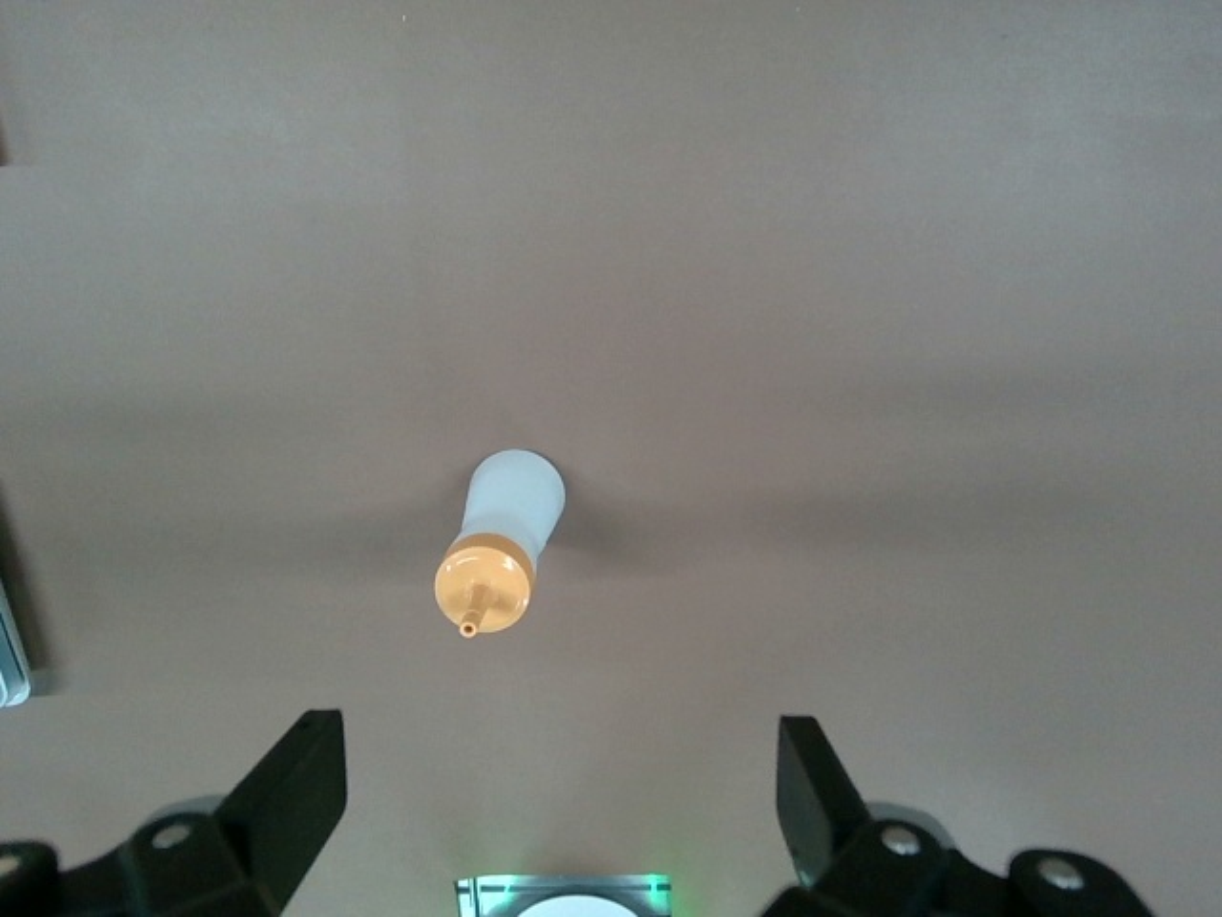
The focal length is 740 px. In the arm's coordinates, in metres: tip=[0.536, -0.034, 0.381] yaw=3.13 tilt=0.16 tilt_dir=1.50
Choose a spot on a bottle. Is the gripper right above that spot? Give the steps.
Bottle: pixel (516, 497)
Where the gripper would land: (600, 397)
Gap right in the image ≈ -0.053 m
Gap up in the image ≈ -0.049 m
Image right, in the arm's axes = (cos(yaw), sin(yaw)) = (cos(3.13), sin(3.13)) = (-1.000, 0.012)
Image up, in the arm's axes = (-sin(yaw), cos(yaw)) = (-0.012, -1.000)
Move = gap right × image right + gap up × image up = -0.053 × (-1.000, 0.012) + (-0.049) × (-0.012, -1.000) = (0.054, 0.048) m
Goal = tip + move = (0.536, -0.034) + (0.054, 0.048) = (0.590, 0.014) m
Length of the move = √(0.054² + 0.048²) = 0.072 m
Lined up (within 0.02 m)? 0.072 ≥ 0.02, so no
